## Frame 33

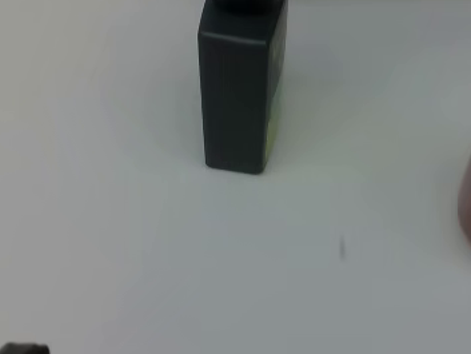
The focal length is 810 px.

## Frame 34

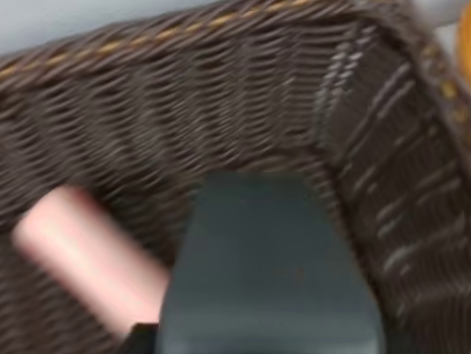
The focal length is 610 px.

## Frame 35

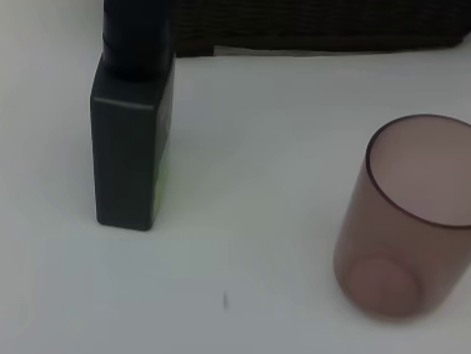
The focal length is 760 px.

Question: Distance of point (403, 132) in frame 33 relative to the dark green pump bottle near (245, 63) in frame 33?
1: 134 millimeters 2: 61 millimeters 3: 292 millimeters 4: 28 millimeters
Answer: 1

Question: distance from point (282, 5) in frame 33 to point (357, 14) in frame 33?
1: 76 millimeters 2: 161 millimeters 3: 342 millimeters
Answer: 2

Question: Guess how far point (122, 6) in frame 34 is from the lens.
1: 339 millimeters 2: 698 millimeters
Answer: 1

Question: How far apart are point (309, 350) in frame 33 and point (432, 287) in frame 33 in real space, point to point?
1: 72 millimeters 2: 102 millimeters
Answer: 1

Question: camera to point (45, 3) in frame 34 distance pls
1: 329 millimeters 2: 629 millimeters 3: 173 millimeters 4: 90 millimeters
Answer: 1

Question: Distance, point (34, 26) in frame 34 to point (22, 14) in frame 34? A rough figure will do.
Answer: 9 millimeters

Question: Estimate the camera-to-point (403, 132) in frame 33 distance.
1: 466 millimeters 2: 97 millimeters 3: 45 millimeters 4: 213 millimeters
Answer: 1

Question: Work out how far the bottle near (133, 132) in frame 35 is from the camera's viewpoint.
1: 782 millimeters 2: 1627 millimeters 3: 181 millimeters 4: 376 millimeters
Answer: 4

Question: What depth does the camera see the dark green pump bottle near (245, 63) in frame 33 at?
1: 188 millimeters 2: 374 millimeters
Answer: 2

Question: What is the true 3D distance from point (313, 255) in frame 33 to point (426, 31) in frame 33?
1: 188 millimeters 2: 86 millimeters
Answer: 1

